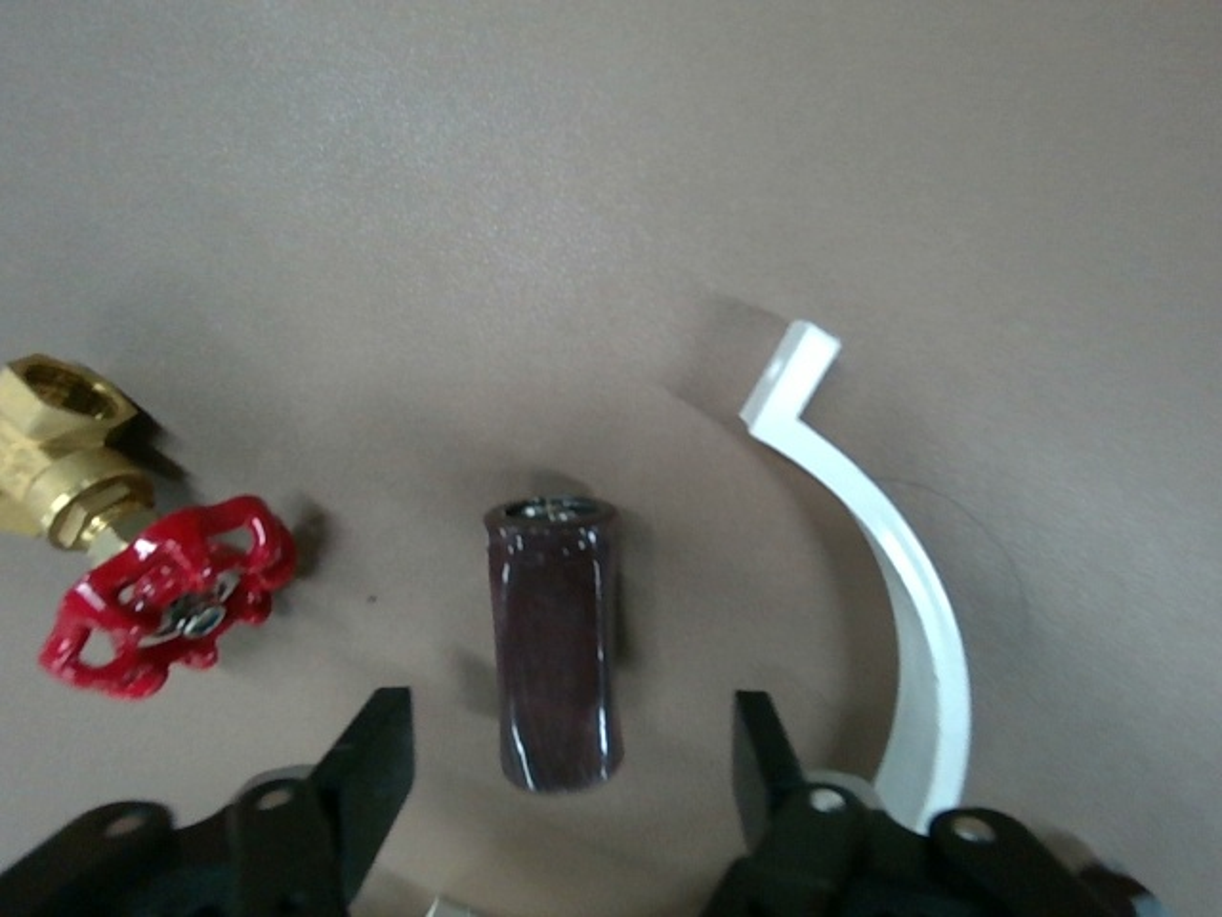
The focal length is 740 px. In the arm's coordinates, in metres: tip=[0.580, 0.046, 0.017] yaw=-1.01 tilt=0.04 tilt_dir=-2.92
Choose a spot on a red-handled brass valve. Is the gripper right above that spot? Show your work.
Red-handled brass valve: at (163, 602)
Going straight down, the gripper lands at: (570, 746)
Offset right in the image: about -0.077 m
Offset up in the image: about 0.040 m
Image right, in the arm's axes = (cos(yaw), sin(yaw)) = (cos(-1.01), sin(-1.01)) = (0.532, -0.847)
Image up, in the arm's axes = (-sin(yaw), cos(yaw)) = (0.847, 0.532)
Move = offset right * image right + offset up * image up = -0.077 * (0.532, -0.847) + 0.040 * (0.847, 0.532) = (-0.007, 0.086) m
Target = tip + move = (0.580, 0.046) + (-0.007, 0.086) = (0.573, 0.132) m
Distance to move = sqrt((-0.007)^2 + 0.086^2) = 0.086 m
Lined up (within 0.02 m)? 0.086 >= 0.02, so no
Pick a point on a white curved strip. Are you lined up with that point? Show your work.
White curved strip: at (898, 574)
Going straight down, the gripper lands at: (570, 746)
Offset right in the image: about 0.073 m
Offset up in the image: about 0.038 m
Image right, in the arm's axes = (cos(yaw), sin(yaw)) = (cos(-1.01), sin(-1.01)) = (0.532, -0.847)
Image up, in the arm's axes = (-sin(yaw), cos(yaw)) = (0.847, 0.532)
Move = offset right * image right + offset up * image up = 0.073 * (0.532, -0.847) + 0.038 * (0.847, 0.532) = (0.071, -0.042) m
Target = tip + move = (0.580, 0.046) + (0.071, -0.042) = (0.651, 0.004) m
Distance to move = sqrt(0.071^2 + (-0.042)^2) = 0.082 m
Lined up (within 0.02 m)? 0.082 >= 0.02, so no
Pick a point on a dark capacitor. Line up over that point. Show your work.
Dark capacitor: at (554, 640)
Going straight down, the gripper lands at: (570, 746)
Offset right in the image: about -0.002 m
Offset up in the image: about 0.026 m
Image right, in the arm's axes = (cos(yaw), sin(yaw)) = (cos(-1.01), sin(-1.01)) = (0.532, -0.847)
Image up, in the arm's axes = (-sin(yaw), cos(yaw)) = (0.847, 0.532)
Move = offset right * image right + offset up * image up = -0.002 * (0.532, -0.847) + 0.026 * (0.847, 0.532) = (0.021, 0.016) m
Target = tip + move = (0.580, 0.046) + (0.021, 0.016) = (0.601, 0.062) m
Distance to move = sqrt(0.021^2 + 0.016^2) = 0.026 m
Lined up already (within 0.02 m)? 0.026 >= 0.02, so no
